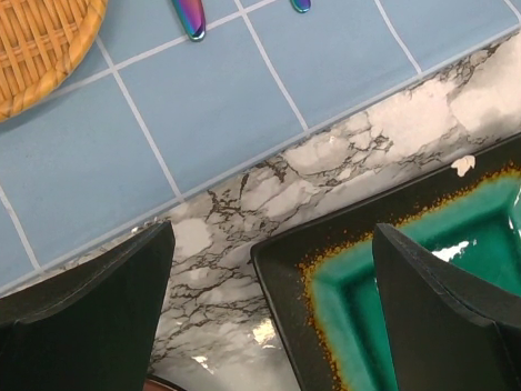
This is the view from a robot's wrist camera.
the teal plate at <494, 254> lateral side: right
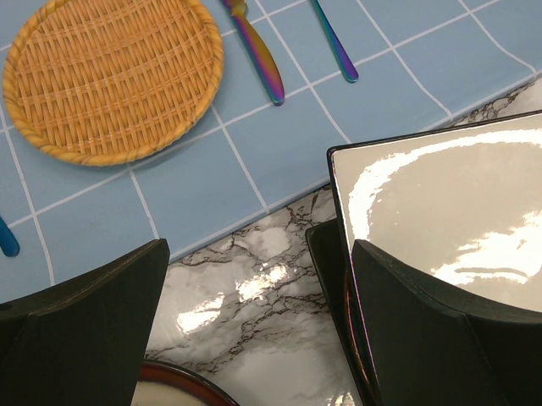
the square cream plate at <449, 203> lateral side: right
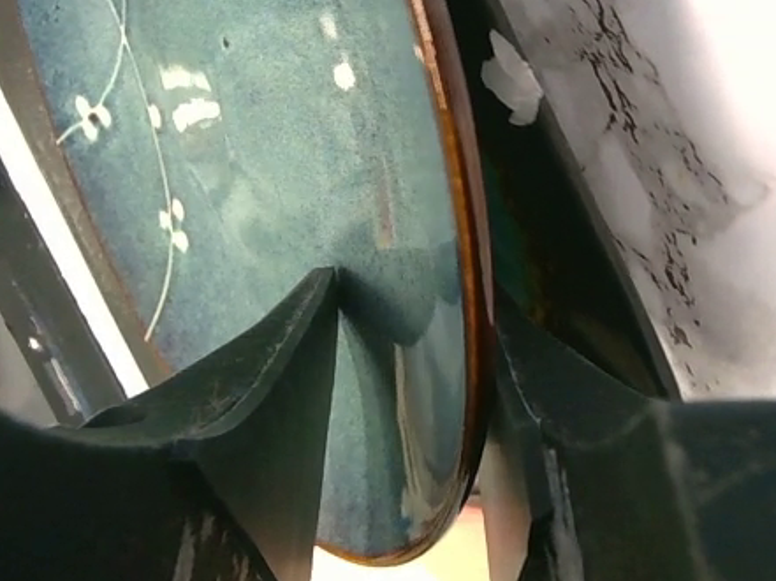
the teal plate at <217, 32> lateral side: left
